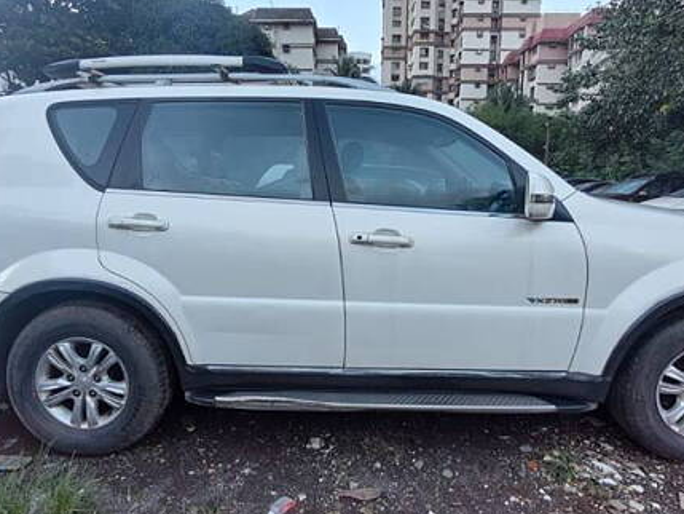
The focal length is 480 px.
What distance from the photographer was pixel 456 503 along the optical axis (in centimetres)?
215

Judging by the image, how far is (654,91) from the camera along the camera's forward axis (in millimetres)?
11691

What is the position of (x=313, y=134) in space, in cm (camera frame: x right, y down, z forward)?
(-14, -61, 237)

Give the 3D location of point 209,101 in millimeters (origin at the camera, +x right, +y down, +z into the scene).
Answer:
(-667, -784, 2403)

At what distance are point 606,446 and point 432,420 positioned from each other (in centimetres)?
91

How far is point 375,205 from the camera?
2.29m

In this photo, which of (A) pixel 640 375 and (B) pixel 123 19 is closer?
(A) pixel 640 375

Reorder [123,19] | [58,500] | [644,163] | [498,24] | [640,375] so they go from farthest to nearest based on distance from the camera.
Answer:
[498,24], [644,163], [123,19], [640,375], [58,500]

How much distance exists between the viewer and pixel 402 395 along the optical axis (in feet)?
7.70

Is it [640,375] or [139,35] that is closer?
[640,375]

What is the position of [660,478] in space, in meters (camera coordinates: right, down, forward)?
(1.54, 1.07, 2.33)

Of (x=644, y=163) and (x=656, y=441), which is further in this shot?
(x=644, y=163)

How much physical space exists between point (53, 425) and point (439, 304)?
2.02 meters

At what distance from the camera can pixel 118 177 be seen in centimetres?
231

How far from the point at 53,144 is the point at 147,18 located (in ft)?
44.0

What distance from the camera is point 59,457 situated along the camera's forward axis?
2.42m

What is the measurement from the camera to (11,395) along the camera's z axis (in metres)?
2.38

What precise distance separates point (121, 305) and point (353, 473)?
1402 millimetres

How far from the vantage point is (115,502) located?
212 cm

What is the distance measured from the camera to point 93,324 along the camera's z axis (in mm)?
2319

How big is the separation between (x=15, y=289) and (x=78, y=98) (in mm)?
987

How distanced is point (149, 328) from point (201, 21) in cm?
2270

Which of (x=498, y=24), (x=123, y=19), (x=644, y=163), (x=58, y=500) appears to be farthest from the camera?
(x=498, y=24)
